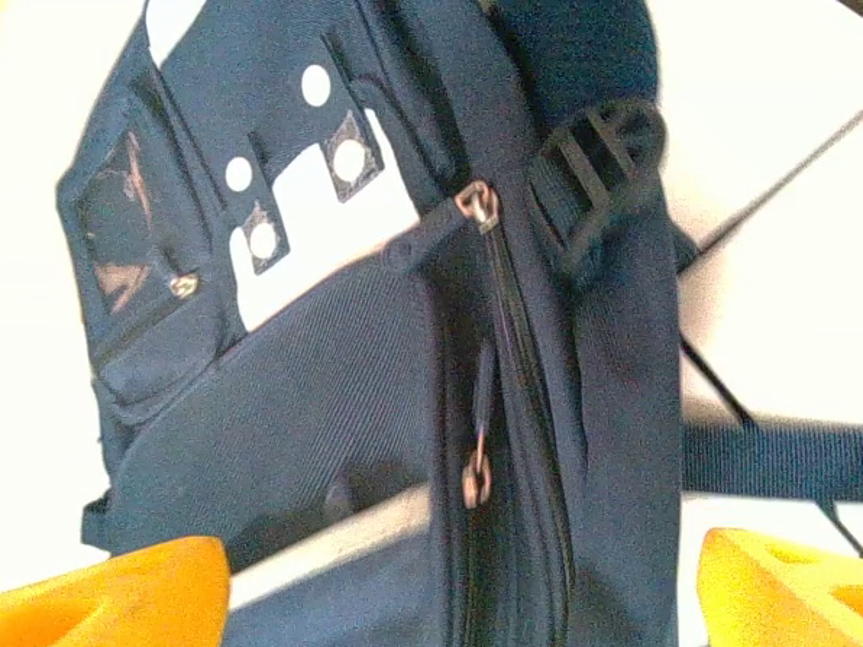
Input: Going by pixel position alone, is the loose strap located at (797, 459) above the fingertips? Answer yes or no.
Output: yes
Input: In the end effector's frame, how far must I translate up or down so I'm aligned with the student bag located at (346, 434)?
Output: down by 64 mm
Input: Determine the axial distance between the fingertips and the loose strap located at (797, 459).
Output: around 70 mm
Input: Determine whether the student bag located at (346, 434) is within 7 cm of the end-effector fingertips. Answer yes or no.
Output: no
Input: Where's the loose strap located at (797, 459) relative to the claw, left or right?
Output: right
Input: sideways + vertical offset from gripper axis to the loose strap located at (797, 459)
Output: right by 102 mm, down by 31 mm
